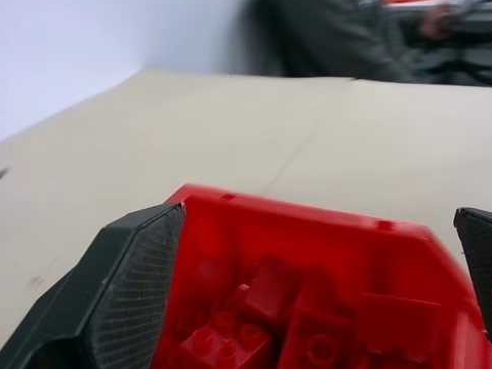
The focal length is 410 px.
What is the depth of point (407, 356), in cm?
18.8
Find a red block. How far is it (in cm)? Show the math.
Pixel: (230, 343)
Edges: (171, 365), (265, 332)
Size in the image = sqrt((265 - 171)^2 + (365 - 332)^2) = 100 px
Physical size ≈ 5.1 cm
Distance from the camera = focal length * physical size / size in the image = 410 * 5.1 / 100 = 20.9 cm
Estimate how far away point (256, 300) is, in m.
0.223
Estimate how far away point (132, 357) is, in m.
0.070
